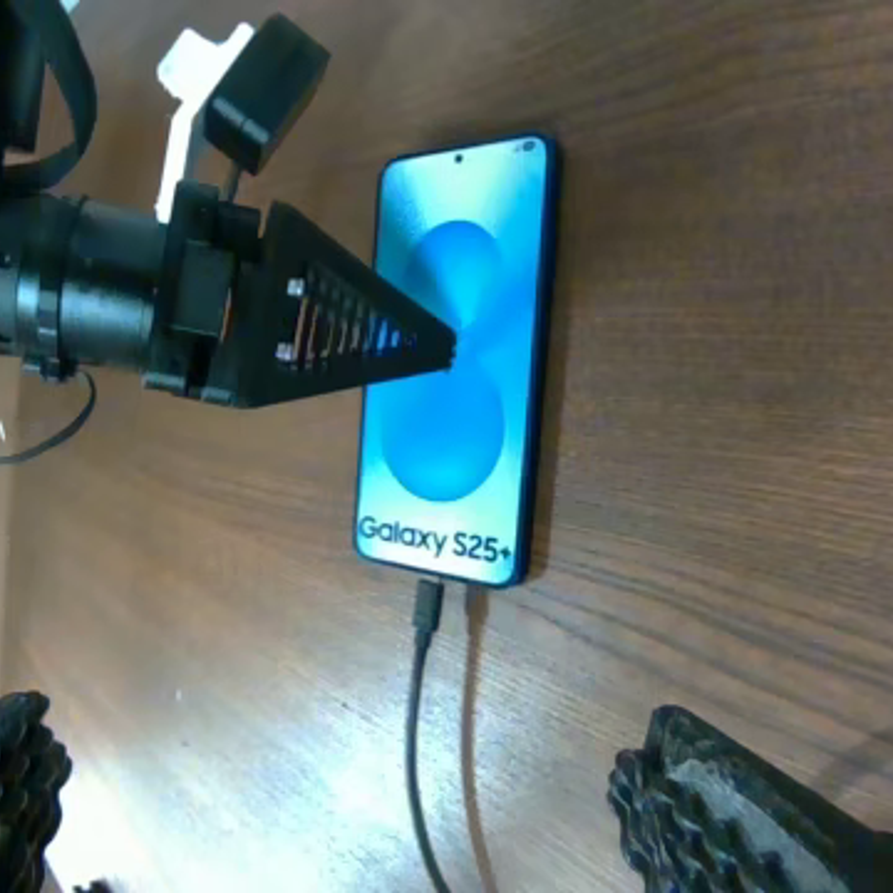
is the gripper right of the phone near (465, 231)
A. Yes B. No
B. No
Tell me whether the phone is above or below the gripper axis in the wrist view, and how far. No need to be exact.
up: 0.02 meters
